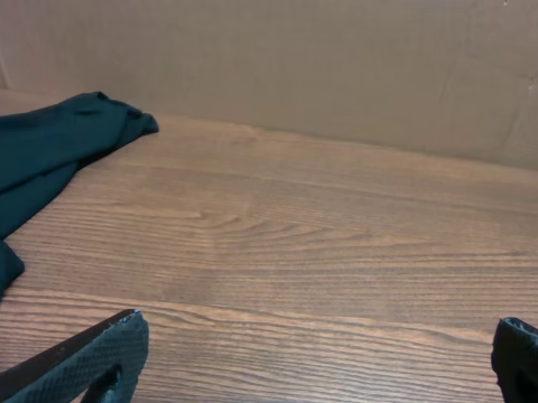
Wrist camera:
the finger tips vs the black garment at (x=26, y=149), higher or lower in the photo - Lower.
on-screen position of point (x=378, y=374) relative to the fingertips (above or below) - Below.
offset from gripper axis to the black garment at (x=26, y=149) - Left by 31.2 cm, down by 4.5 cm.
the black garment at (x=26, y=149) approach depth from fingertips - 29.4 cm.
